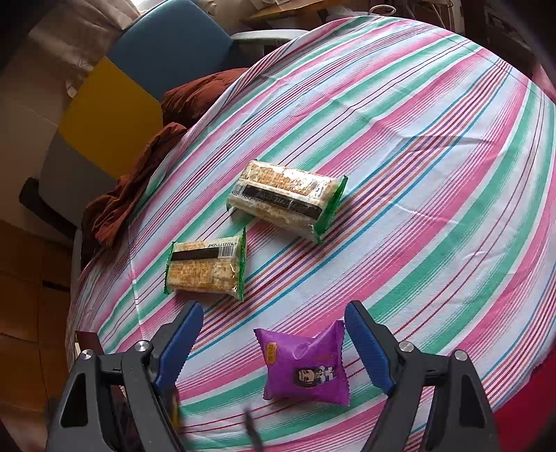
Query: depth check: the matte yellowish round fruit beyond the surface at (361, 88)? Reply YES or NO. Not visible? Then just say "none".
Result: none
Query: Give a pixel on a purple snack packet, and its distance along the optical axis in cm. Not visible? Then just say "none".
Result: (305, 369), 10.9 cm
